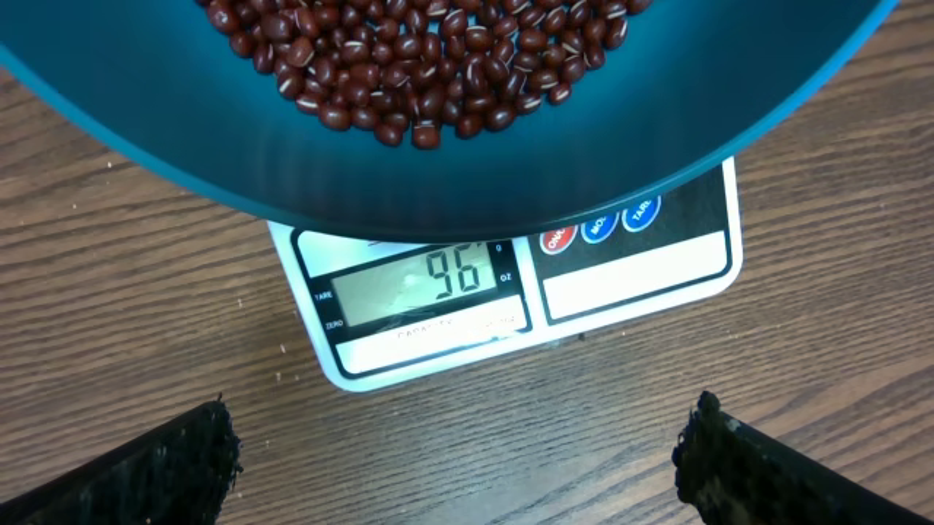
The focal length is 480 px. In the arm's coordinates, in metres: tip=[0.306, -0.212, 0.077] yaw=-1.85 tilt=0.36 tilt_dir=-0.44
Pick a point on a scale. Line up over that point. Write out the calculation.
Scale: at (416, 308)
Where the gripper would land: (454, 342)
Offset right in the picture ≈ -0.013 m
Offset up in the picture ≈ 0.012 m
Picture right, in the arm's axes = (cos(yaw), sin(yaw)) = (cos(-1.85), sin(-1.85)) = (-0.276, -0.961)
Picture up, in the arm's axes = (-sin(yaw), cos(yaw)) = (0.961, -0.276)
Move = offset right × picture right + offset up × picture up = -0.013 × (-0.276, -0.961) + 0.012 × (0.961, -0.276) = (0.015, 0.009) m
New position = tip + move = (0.306, -0.212) + (0.015, 0.009) = (0.321, -0.203) m
Distance to move = √(0.015² + 0.009²) = 0.017 m
Lined up before moving (within 0.02 m)? 0.017 < 0.02, so yes
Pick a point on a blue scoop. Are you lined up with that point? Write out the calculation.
Blue scoop: at (718, 64)
Where the gripper would land: (454, 342)
Offset right in the picture ≈ 0.050 m
Offset up in the picture ≈ 0.075 m
Picture right, in the arm's axes = (cos(yaw), sin(yaw)) = (cos(-1.85), sin(-1.85)) = (-0.276, -0.961)
Picture up, in the arm's axes = (-sin(yaw), cos(yaw)) = (0.961, -0.276)
Move = offset right × picture right + offset up × picture up = 0.050 × (-0.276, -0.961) + 0.075 × (0.961, -0.276) = (0.058, -0.069) m
New position = tip + move = (0.306, -0.212) + (0.058, -0.069) = (0.364, -0.281) m
Distance to move = √(0.058² + (-0.069)²) = 0.090 m
Lined up (within 0.02 m)? 0.090 ≥ 0.02, so no
